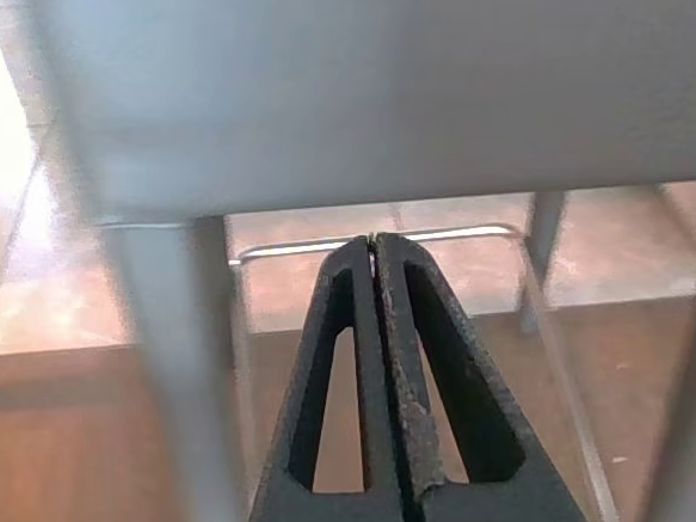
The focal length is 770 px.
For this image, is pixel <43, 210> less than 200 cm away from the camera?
Yes
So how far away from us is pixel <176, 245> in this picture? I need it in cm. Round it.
The camera is 37 cm from pixel <176, 245>.
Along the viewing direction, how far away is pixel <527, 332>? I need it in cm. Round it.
102 cm.
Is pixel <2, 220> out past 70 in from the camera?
No
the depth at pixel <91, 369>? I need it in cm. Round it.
Roughly 98 cm from the viewpoint.
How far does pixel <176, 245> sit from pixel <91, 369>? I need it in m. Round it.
Roughly 0.68 m.
